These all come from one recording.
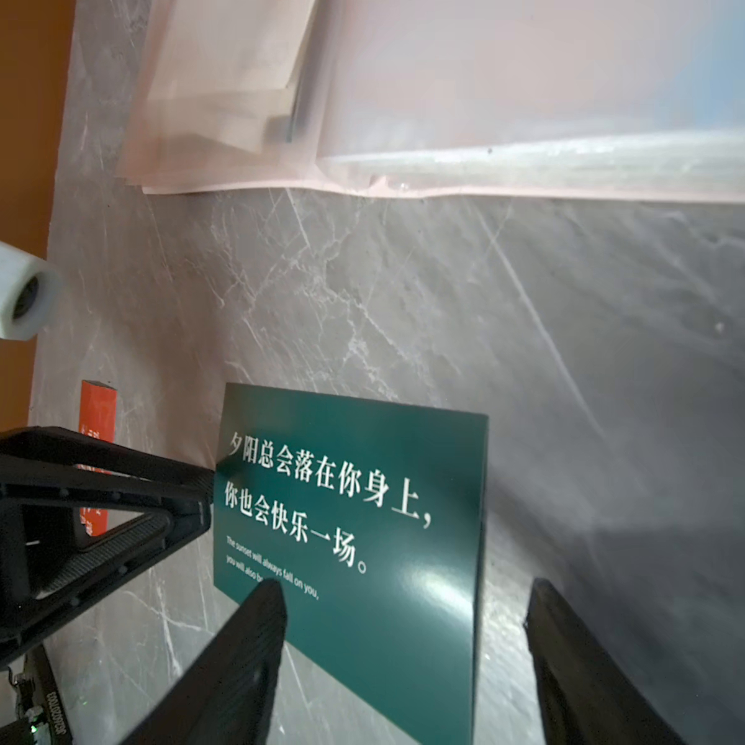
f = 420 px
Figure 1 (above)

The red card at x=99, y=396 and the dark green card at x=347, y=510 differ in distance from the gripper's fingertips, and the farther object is the red card.
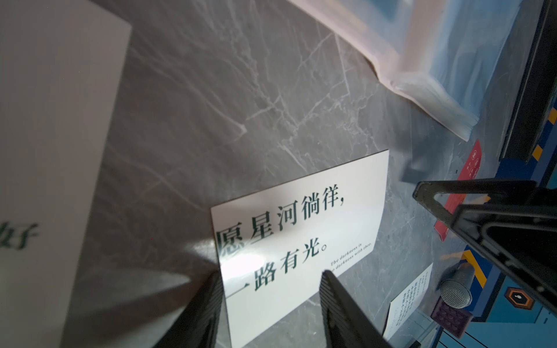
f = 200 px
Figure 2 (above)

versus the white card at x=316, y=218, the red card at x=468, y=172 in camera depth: farther
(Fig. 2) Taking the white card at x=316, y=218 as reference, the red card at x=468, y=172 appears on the right side in the photo.
